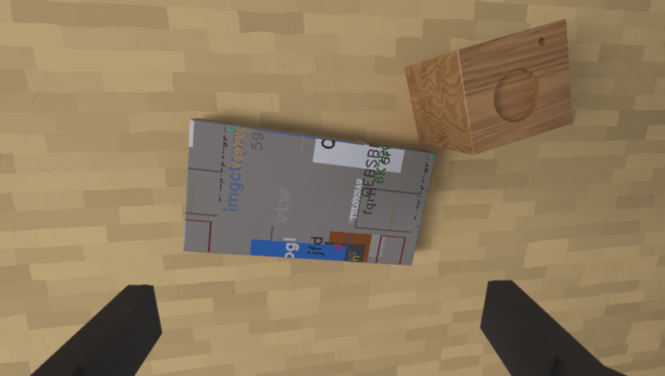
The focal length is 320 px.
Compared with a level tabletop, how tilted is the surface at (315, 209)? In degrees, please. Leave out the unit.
0

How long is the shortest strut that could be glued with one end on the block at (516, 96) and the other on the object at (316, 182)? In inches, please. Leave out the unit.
0.2

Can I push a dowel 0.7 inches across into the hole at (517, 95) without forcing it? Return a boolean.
true

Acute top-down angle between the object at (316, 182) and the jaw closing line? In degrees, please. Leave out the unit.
8

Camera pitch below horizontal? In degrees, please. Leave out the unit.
73

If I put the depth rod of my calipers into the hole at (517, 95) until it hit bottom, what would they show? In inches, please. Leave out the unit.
0.2

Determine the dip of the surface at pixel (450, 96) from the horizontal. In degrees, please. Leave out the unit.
90

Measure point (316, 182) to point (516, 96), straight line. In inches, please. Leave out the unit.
5.3

